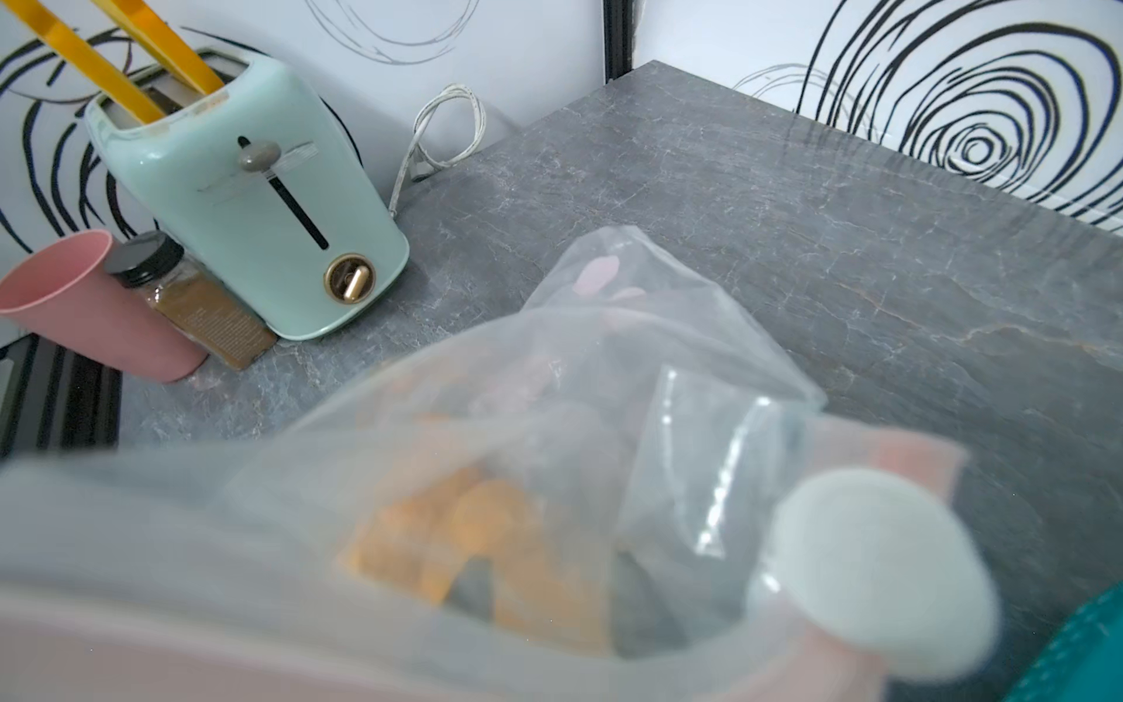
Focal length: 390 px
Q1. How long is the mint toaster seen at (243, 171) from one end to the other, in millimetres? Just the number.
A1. 249

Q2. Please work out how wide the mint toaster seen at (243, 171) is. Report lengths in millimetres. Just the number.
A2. 128

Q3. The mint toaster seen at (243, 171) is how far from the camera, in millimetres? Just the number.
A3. 237

